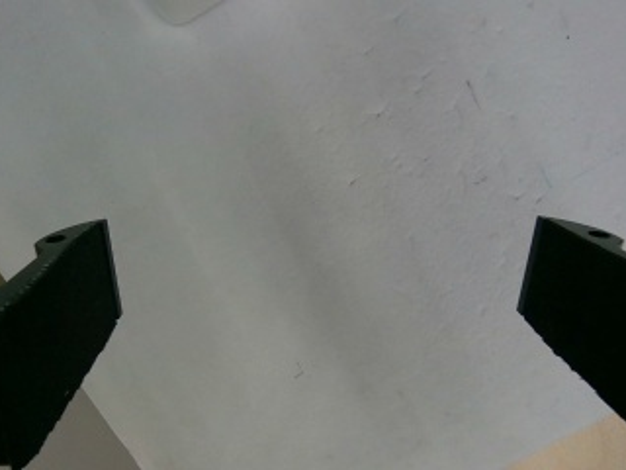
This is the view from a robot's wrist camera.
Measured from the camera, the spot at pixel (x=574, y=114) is 207 mm away.
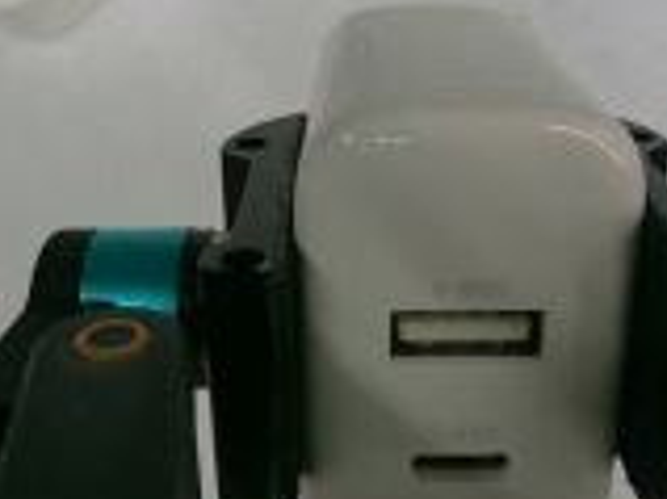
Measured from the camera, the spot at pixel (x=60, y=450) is 63 mm away.
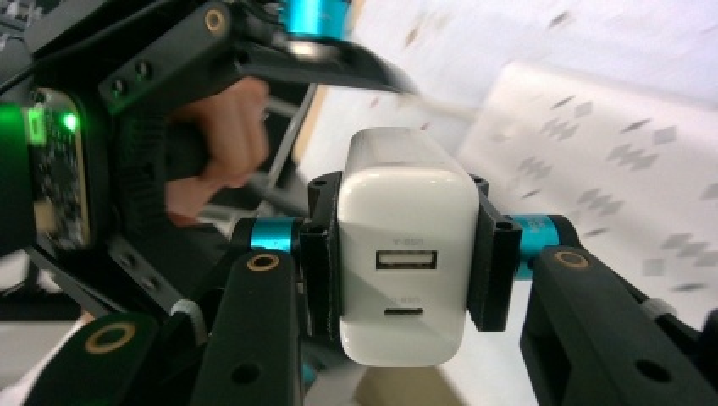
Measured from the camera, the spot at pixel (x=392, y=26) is 421 mm away.
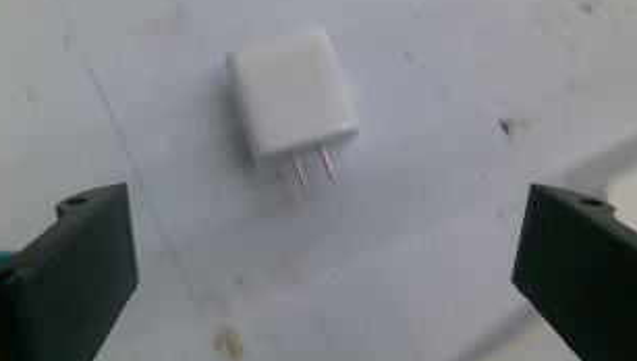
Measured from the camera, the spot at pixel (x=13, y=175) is 200 mm away.
